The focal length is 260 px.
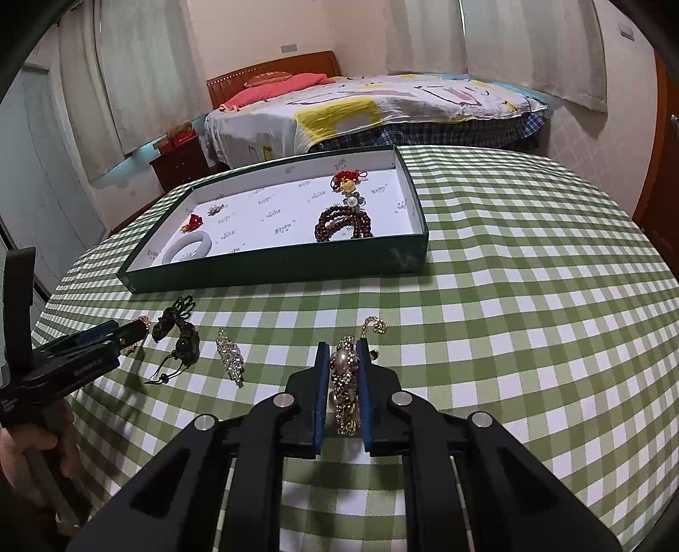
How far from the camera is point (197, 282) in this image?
0.21 meters

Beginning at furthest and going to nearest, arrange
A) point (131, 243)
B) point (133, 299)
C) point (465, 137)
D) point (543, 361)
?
point (465, 137) → point (131, 243) → point (133, 299) → point (543, 361)

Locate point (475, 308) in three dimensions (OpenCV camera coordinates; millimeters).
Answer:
(90, 16, 160)

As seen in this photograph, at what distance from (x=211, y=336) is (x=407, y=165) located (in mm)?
350

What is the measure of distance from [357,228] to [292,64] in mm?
2754

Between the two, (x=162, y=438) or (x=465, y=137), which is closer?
(x=162, y=438)

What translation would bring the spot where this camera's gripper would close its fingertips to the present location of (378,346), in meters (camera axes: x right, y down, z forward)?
(0.021, 0.001, 0.026)

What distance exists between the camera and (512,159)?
0.36m

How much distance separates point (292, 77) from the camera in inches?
65.93

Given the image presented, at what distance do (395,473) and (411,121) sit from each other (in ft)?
2.48

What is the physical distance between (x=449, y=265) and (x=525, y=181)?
227 millimetres

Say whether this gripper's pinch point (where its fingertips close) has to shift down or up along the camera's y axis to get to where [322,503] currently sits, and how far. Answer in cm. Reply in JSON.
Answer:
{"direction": "down", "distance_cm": 7.1}

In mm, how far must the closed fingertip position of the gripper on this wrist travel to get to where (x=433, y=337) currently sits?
60

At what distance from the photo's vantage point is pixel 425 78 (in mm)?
1187

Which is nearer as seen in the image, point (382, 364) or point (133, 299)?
point (382, 364)

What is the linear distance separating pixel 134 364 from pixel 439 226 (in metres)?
0.31

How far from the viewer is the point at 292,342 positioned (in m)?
0.17

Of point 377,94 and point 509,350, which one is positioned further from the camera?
point 377,94

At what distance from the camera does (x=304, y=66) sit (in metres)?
1.93

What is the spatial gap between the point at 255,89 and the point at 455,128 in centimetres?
177.9

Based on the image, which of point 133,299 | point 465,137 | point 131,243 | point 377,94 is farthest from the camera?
point 465,137

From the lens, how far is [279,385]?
147mm

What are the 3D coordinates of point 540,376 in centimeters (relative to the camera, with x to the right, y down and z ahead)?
(11.9, 5.5, 11.6)

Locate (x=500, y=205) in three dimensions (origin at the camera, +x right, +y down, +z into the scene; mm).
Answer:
(173, -87, 239)

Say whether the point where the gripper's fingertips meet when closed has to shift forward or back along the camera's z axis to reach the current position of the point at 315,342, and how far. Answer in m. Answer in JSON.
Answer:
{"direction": "forward", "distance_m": 0.036}

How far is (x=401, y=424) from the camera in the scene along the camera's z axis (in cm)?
6.6

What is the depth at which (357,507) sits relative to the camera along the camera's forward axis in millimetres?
92
